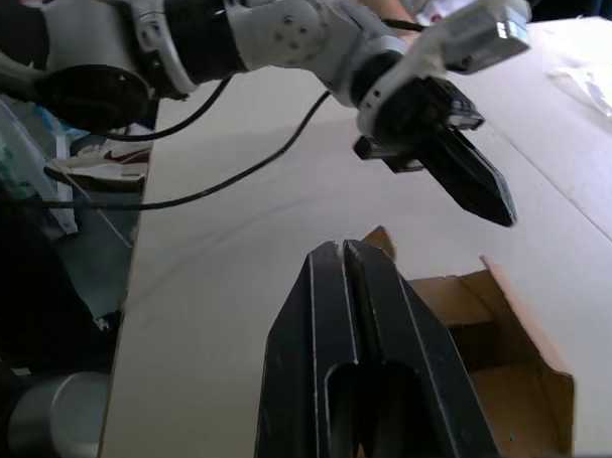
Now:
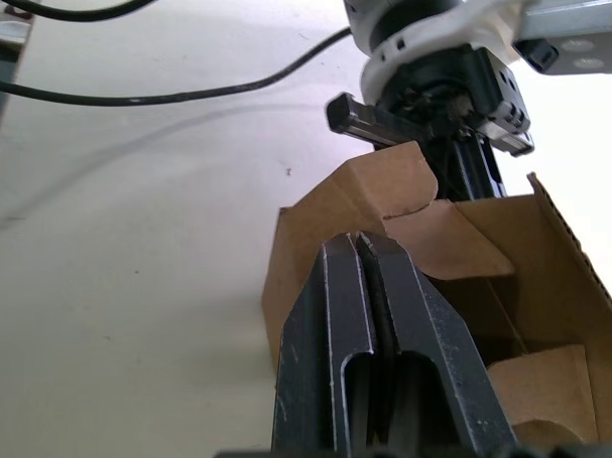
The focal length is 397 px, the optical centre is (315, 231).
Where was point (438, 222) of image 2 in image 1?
[440, 290]
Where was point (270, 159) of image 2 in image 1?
hidden
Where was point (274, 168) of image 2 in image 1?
hidden
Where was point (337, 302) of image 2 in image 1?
on the gripper
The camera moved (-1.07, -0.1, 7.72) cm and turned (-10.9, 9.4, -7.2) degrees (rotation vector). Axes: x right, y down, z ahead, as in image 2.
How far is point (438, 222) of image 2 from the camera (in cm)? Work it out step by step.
Match in image 1: (440, 290)
Lens distortion: small
Corrected for the turn = (440, 290) rotated by (10.9, -9.4, 7.2) degrees = (367, 224)
Parallax in x = 367 - 438 = -71 px
Pixels from centre = 367 - 315 = 52 px
Depth = (focal length * move right - pixels from centre * move ahead) / parallax = (397 * (-1.07) - 52 * 7.72) / (-71) = (-424.79 - 401.44) / (-71) = -826.23 / (-71) = 11.6 cm
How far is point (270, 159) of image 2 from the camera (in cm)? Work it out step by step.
Match in image 1: hidden, so can't triangulate
Estimated depth: about 22.2 cm
